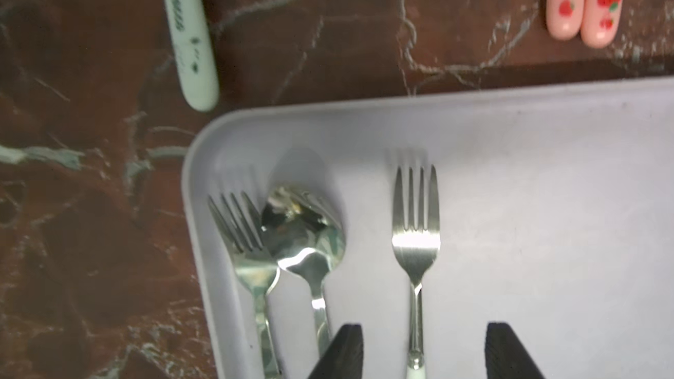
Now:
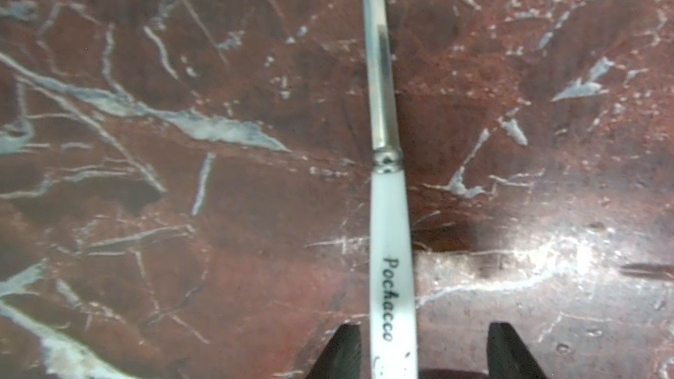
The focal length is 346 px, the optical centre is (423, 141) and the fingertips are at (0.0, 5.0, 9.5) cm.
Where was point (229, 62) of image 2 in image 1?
out of view
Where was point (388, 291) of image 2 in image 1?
out of view
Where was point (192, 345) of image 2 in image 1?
[57, 106]
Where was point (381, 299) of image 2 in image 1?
out of view
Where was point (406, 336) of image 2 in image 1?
[193, 25]
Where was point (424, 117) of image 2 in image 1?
out of view
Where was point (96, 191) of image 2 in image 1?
out of view
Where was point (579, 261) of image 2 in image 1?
out of view
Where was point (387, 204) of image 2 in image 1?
out of view
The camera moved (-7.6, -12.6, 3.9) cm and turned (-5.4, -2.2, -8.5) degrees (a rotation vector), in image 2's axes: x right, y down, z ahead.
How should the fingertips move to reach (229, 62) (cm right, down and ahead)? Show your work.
Match in image 1: out of view, so can't triangulate
Depth by eye ~ 9.8 cm
Right of the camera = (x - centre x) * depth / focal length = (229 - 423) * 9.8 / 346 = -5.5 cm
Down from the camera = (y - centre y) * depth / focal length = (62 - 141) * 9.8 / 346 = -2.2 cm
Offset = (right, down, depth) - fingertips = (-5.5, -2.2, 9.8) - (0.0, 5.0, 9.5) = (-5.5, -7.2, 0.3) cm
If I closed now, would that point be between the fingertips? no
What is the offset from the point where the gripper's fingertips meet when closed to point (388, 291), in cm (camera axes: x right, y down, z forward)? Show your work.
Match in image 1: out of view, so can't triangulate
Depth by eye ~ 10.0 cm
Right of the camera ~ -1.0 cm
Down from the camera ~ 4.1 cm
Offset = (right, down, depth) - fingertips = (-1.0, 4.1, 10.0) - (0.0, 5.0, 9.5) = (-1.0, -0.9, 0.5) cm
If I closed now, would that point be between the fingertips? maybe
